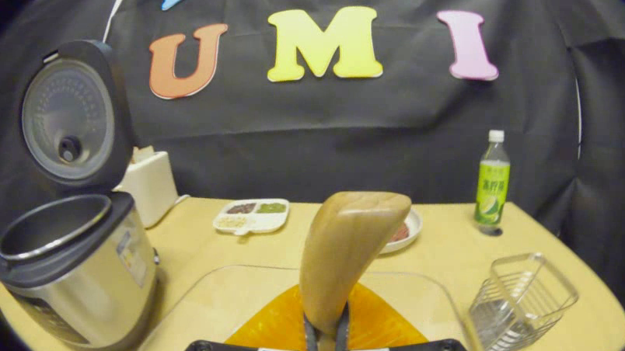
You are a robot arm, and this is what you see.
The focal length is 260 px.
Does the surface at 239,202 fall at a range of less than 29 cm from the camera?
No
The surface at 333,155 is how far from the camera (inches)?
28.9 in
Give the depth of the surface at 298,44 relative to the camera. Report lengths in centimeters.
68.5 cm
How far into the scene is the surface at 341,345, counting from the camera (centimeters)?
7.2 cm
